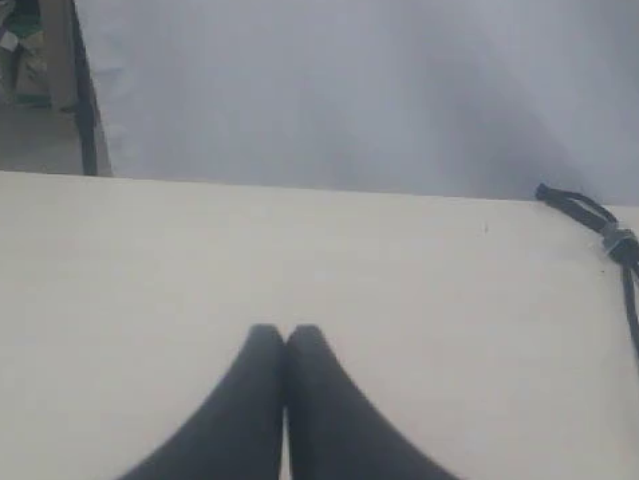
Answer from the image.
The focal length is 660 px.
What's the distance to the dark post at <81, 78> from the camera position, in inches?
approximately 33.3 inches

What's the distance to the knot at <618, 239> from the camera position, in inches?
approximately 23.5 inches

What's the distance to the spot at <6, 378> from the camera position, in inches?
approximately 16.1 inches

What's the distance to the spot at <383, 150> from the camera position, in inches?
approximately 29.7 inches

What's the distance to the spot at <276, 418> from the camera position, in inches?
approximately 3.5 inches

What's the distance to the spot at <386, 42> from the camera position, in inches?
approximately 28.0 inches

